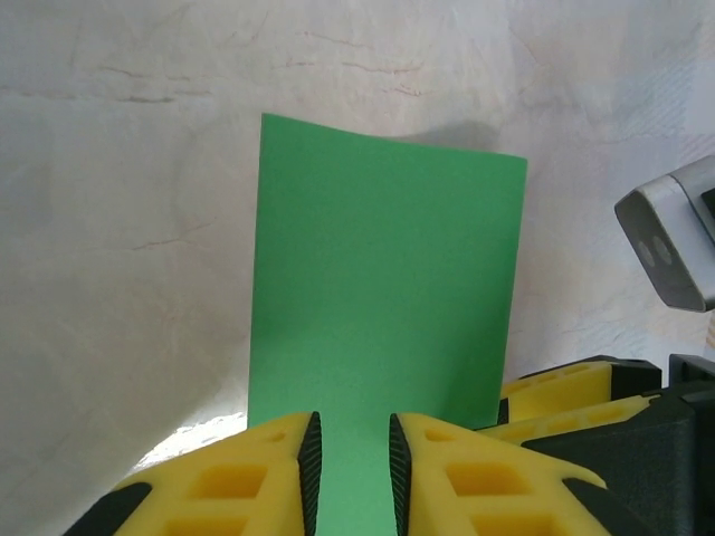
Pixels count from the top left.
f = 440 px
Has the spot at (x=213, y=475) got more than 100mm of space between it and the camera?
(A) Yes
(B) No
B
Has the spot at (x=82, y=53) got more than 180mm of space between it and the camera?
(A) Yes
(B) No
B
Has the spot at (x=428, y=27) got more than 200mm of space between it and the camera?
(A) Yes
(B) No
B
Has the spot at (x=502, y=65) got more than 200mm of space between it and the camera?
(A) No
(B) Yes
A
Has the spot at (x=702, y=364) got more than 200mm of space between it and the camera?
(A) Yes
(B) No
B
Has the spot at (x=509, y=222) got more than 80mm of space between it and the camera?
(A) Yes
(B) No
A
